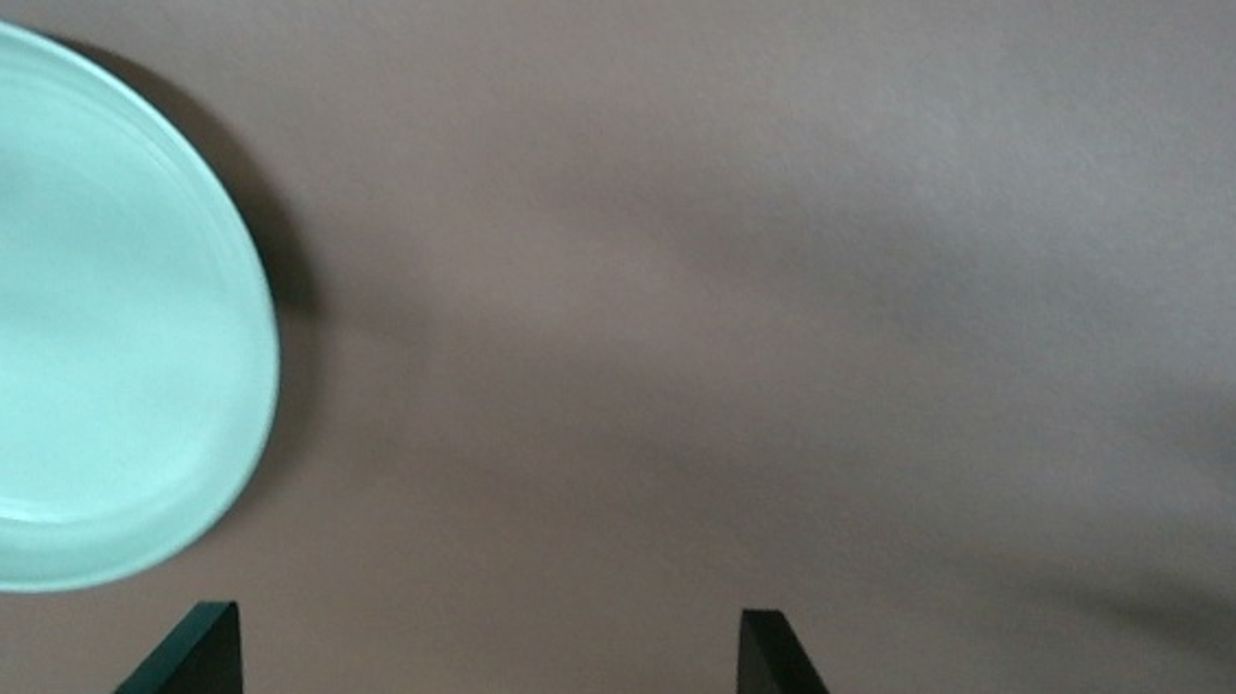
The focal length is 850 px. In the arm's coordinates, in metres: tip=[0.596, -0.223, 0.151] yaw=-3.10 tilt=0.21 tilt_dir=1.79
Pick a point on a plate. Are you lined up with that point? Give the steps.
Plate: at (81, 393)
Going straight down, the gripper lands at: (498, 383)
Gap right in the picture ≈ -0.151 m
Gap up in the picture ≈ 0.002 m
Picture right, in the arm's axes = (cos(yaw), sin(yaw)) = (cos(-3.10), sin(-3.10)) = (-0.999, -0.042)
Picture up, in the arm's axes = (-sin(yaw), cos(yaw)) = (0.042, -0.999)
Move = gap right × picture right + gap up × picture up = -0.151 × (-0.999, -0.042) + 0.002 × (0.042, -0.999) = (0.151, 0.004) m
Goal = tip + move = (0.596, -0.223) + (0.151, 0.004) = (0.747, -0.219) m
Distance to move = √(0.151² + 0.004²) = 0.151 m
Lined up (within 0.02 m)? 0.151 ≥ 0.02, so no
